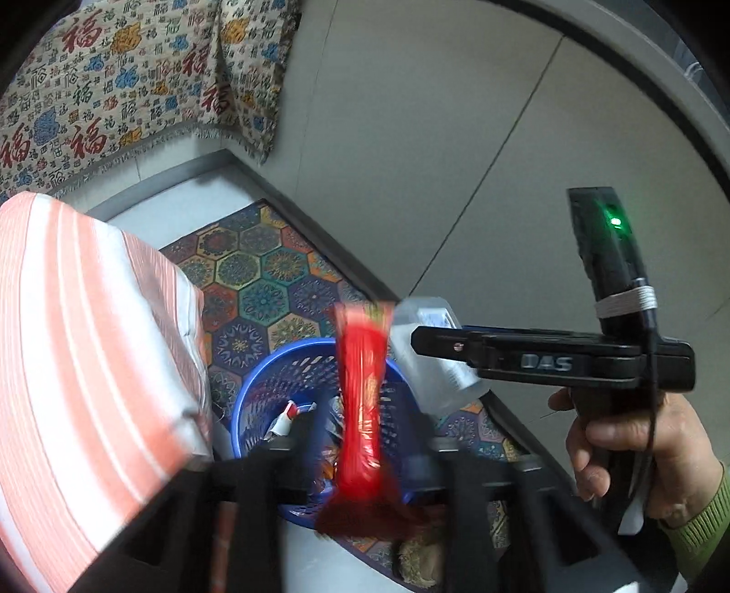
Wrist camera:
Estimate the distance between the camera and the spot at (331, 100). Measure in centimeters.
46.9
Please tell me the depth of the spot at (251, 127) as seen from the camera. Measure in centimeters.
63.5
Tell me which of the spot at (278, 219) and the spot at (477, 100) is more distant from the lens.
spot at (278, 219)
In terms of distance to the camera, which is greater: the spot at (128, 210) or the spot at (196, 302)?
spot at (128, 210)
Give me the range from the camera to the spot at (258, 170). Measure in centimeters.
79.7
